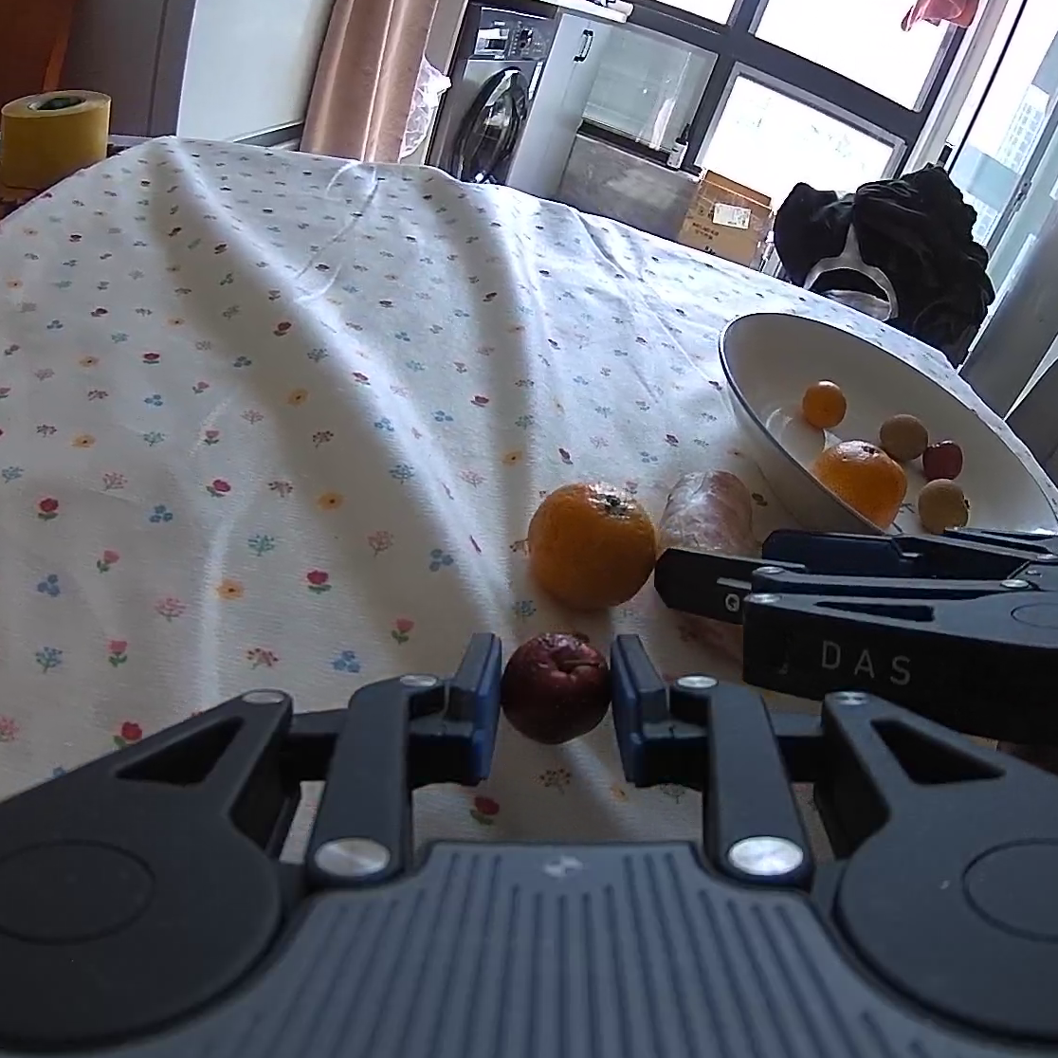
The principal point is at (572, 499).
What is the 3D position of the dark red apple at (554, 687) relative to the camera, given as x, y, z in inches with axes x right, y down, z forward?
0.0, 1.5, 5.0
